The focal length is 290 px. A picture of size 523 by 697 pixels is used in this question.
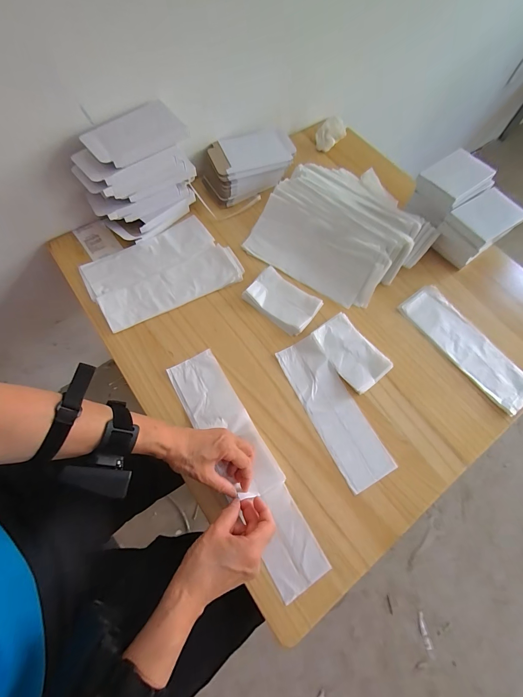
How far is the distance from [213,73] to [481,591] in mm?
1265

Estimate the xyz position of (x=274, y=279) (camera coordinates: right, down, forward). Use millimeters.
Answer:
(25, -129, 553)

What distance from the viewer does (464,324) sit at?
0.537 meters

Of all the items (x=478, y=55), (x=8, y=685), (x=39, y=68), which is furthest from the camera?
(x=478, y=55)

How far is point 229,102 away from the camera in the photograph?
511 millimetres

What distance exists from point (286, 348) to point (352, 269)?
7.58 inches

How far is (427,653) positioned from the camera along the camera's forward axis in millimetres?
714

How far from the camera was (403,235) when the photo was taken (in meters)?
0.520

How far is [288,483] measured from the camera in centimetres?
43.1

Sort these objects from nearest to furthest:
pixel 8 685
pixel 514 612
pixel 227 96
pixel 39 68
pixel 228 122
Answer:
pixel 8 685 → pixel 39 68 → pixel 227 96 → pixel 228 122 → pixel 514 612

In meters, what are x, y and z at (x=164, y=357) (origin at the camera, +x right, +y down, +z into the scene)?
(-0.163, 0.015, 0.496)

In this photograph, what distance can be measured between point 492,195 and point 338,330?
0.395 meters

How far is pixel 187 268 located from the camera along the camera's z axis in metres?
0.557

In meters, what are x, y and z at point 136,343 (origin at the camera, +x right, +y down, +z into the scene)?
(-0.213, -0.008, 0.502)

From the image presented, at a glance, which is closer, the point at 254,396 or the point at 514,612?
the point at 254,396

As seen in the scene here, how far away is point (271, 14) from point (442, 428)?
2.239 feet

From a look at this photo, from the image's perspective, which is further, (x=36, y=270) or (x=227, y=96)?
(x=36, y=270)

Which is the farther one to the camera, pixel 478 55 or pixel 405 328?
pixel 478 55

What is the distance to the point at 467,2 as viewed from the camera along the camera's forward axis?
74.4 centimetres

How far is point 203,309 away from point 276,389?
0.198 m

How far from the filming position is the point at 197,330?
52.3 centimetres

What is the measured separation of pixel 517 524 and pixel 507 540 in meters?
0.056

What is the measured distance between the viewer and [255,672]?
2.269 ft
